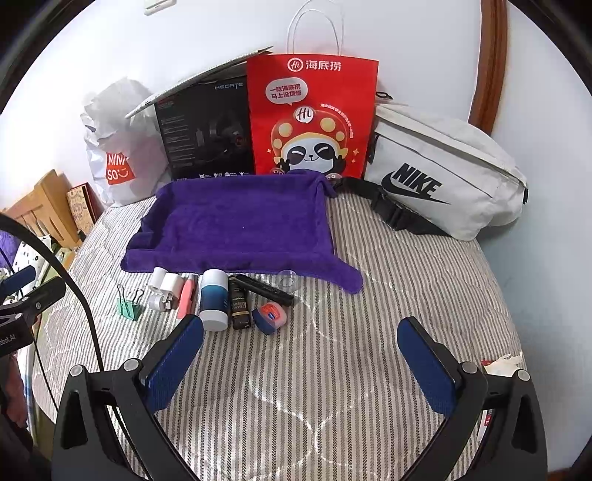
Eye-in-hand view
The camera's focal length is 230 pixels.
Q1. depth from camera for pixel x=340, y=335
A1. ~26.1 centimeters

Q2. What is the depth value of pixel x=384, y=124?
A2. ~36.2 centimeters

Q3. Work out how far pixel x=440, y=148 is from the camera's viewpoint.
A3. ~30.9 centimeters

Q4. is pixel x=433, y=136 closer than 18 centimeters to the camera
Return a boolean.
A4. false

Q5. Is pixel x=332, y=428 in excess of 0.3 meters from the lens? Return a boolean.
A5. false

